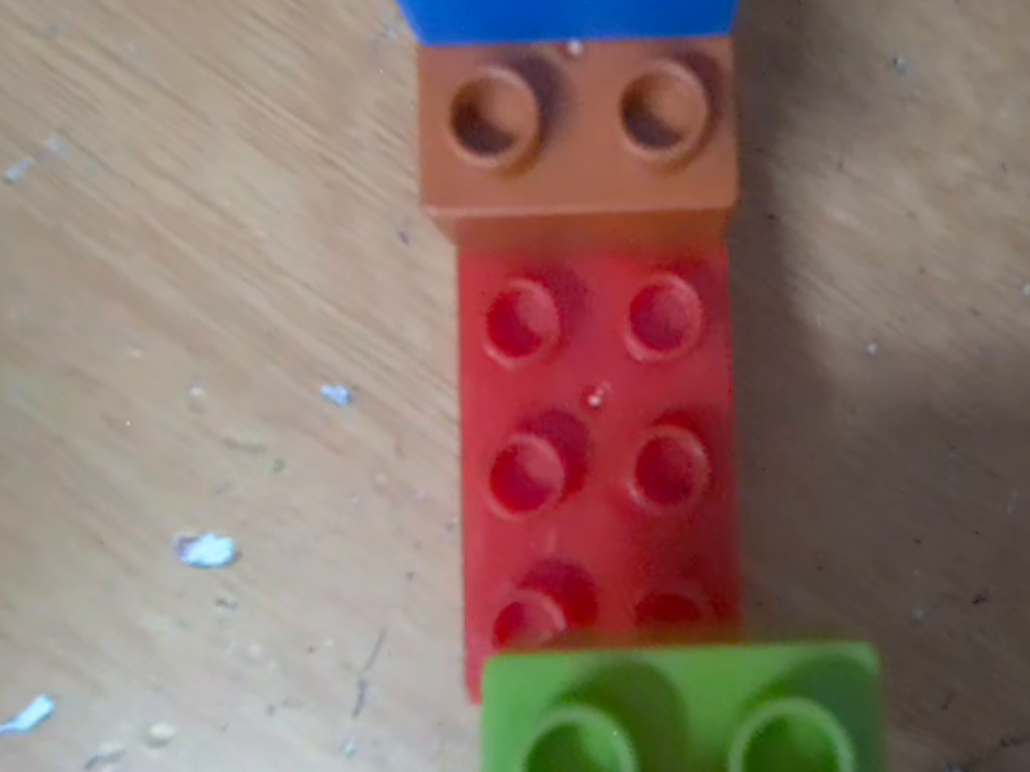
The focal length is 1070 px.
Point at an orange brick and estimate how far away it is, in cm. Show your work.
Pixel: (577, 137)
Edge pixels: (418, 151), (735, 139)
Size in the image = √((735 − 418)² + (151 − 139)²) = 317 px
Actual size ≈ 3.1 cm
Distance from the camera = focal length × actual size ÷ size in the image = 1070 × 3.1 ÷ 317 = 10.5 cm
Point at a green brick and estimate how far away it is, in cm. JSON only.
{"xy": [672, 761], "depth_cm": 8.2}
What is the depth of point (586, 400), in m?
0.119
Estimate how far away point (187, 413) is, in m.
0.141
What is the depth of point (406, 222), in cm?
14.3
